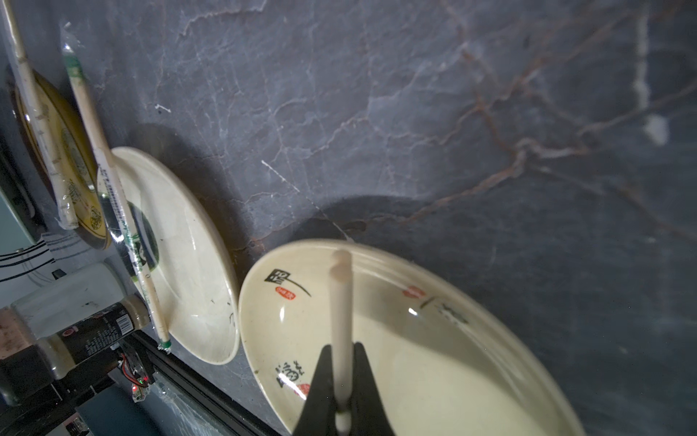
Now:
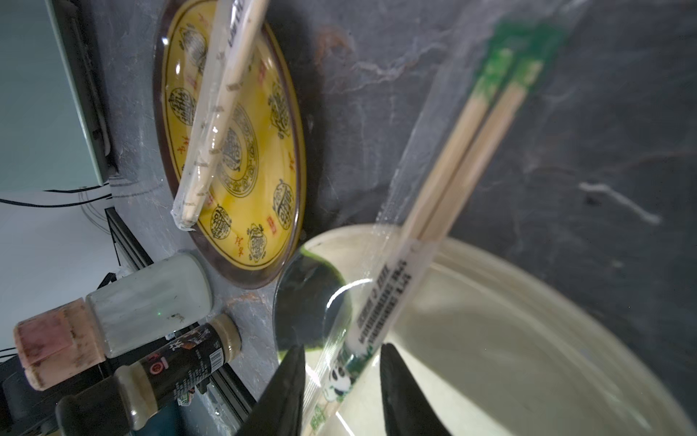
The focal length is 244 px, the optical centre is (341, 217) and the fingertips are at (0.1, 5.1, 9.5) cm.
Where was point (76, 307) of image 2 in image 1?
[2, 310]
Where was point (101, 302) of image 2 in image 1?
[21, 303]
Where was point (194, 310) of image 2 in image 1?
[107, 298]
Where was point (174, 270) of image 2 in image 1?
[87, 273]
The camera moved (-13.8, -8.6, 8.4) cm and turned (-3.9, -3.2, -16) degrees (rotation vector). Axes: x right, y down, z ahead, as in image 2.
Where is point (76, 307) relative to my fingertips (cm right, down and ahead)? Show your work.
In image 1: (2, 310)
Lens distortion: small
With the camera's turn undone = (2, 310) rotated by (3.9, 3.2, 16) degrees = (33, 199)
Shift in y = 199 - 307 = -108 px
Pixels from centre = 199 - 217 = -18 px
Depth = (focal length · move down - pixels from centre · move ahead) / shift = (244 · (-8.6) - (-18) · 8.4) / (-108) = (-2098.4 - (-151.2)) / (-108) = -1947.2 / (-108) = 18.0 cm
Right of the camera ≈ -19.7 cm
Down from the camera ≈ 6.3 cm
From the fingertips = (right, down, depth) - fingertips = (-19.7, 6.3, 18.0) - (0.1, 5.1, 9.5) = (-19.8, 1.2, 8.5) cm
Between the fingers? no
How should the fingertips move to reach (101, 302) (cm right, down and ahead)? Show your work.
In image 1: (21, 303)
Lens distortion: small
With the camera's turn undone = (21, 303) rotated by (3.9, 3.2, 16) degrees = (50, 198)
Shift in y = 198 - 302 = -104 px
Pixels from centre = 198 - 217 = -19 px
Depth = (focal length · move down - pixels from centre · move ahead) / shift = (244 · (-8.6) - (-19) · 8.4) / (-104) = (-2098.4 - (-159.6)) / (-104) = -1938.8 / (-104) = 18.6 cm
Right of the camera ≈ -18.4 cm
Down from the camera ≈ 6.1 cm
From the fingertips = (right, down, depth) - fingertips = (-18.4, 6.1, 18.6) - (0.1, 5.1, 9.5) = (-18.5, 1.0, 9.1) cm
Between the fingers? no
